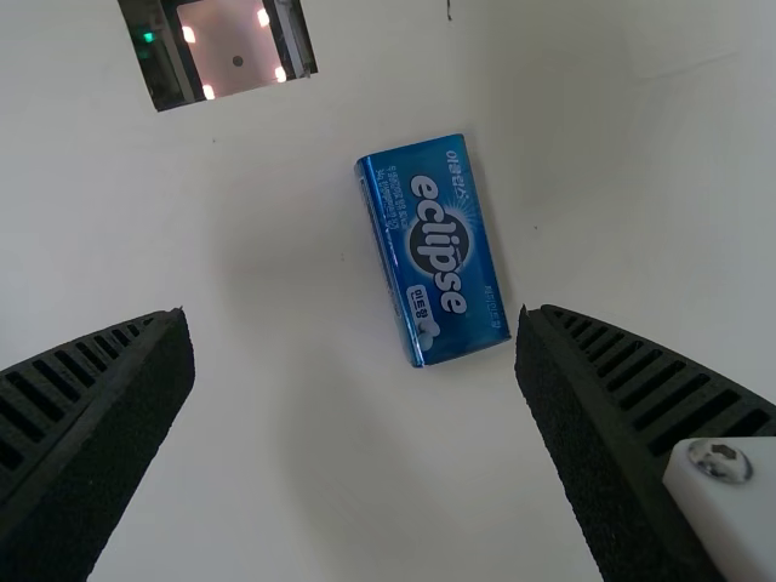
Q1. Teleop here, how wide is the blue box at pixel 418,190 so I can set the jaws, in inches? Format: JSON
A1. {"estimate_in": 1.5}

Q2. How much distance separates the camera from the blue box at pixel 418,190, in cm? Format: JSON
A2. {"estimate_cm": 16.6}

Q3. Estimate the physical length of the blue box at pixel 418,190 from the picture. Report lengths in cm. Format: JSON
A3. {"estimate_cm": 7.6}

